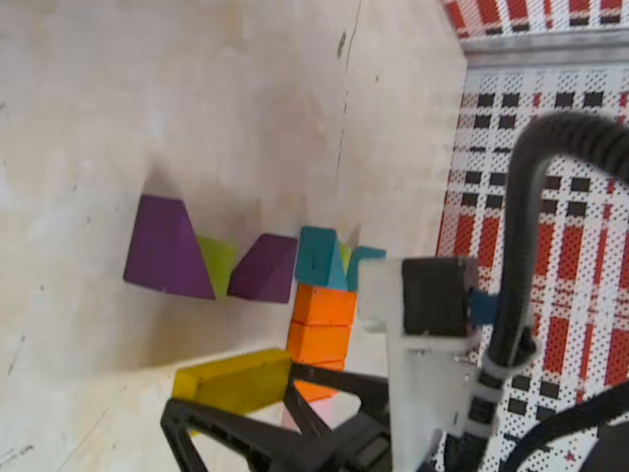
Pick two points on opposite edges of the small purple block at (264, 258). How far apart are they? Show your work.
True span ≈ 4.4 cm
Opposite edges: (258, 300), (269, 233)
Span in the image = √((269 − 258)² + (300 − 233)²) = 68 px
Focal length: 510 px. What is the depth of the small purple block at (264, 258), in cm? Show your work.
Distance from the camera = focal length × true span / span in the image = 510 × 4.4 / 68 = 33.0 cm
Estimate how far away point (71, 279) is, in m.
0.227
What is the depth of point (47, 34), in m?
0.203
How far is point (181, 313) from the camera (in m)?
0.291
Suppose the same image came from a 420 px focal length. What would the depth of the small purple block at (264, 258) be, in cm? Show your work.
Distance from the camera = focal length × true span / span in the image = 420 × 4.4 / 68 = 27.2 cm
